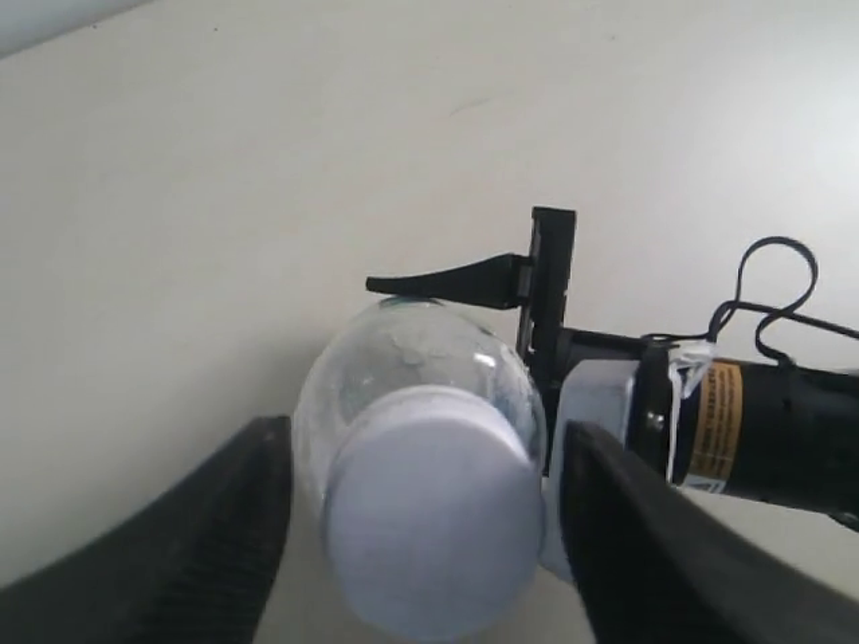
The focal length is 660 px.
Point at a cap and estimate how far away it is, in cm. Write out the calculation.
Location: (434, 506)
Edge pixels: (327, 494), (541, 533)
Size in pixels = sqrt((541 - 327)^2 + (533 - 494)^2) = 218 px
True size: about 3.4 cm
Distance = focal length * true size / size in pixels = 660 * 3.4 / 218 = 10.3 cm
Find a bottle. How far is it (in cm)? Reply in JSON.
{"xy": [419, 428], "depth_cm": 10.5}
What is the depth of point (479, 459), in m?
0.104
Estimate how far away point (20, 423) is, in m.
0.302
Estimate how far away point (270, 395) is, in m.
0.329
